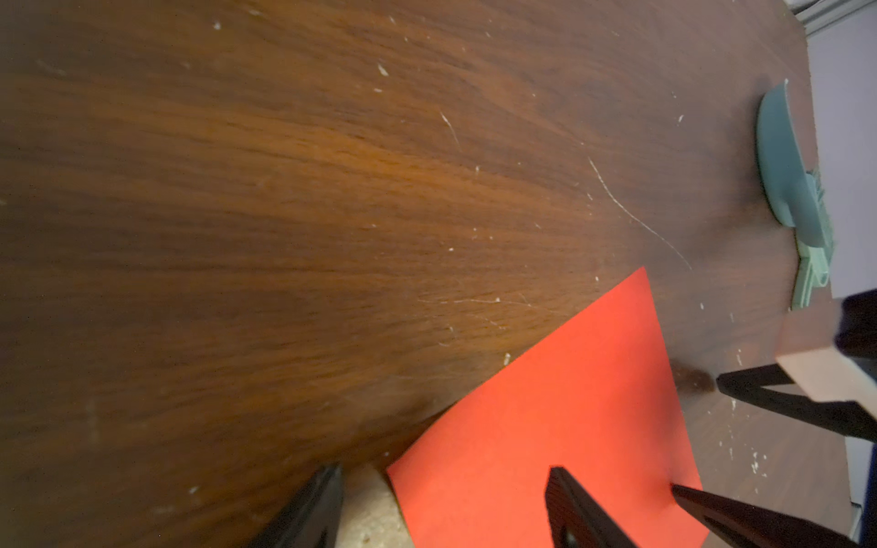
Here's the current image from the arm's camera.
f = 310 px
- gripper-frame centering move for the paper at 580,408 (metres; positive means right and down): (0.072, 0.030)
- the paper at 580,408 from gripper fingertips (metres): 0.095
